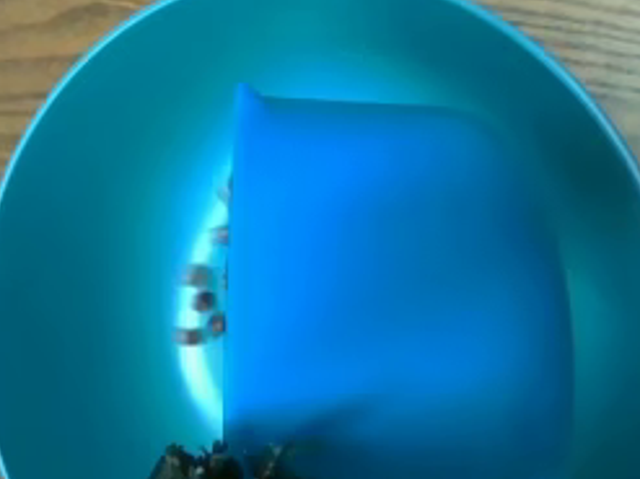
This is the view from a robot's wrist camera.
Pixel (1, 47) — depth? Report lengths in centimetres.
33.7
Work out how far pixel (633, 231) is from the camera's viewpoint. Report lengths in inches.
6.6
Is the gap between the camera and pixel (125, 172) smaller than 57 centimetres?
yes
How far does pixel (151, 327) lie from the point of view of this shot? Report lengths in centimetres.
25.8
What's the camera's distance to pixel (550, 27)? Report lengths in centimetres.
26.4
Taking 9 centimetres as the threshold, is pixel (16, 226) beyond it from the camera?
yes
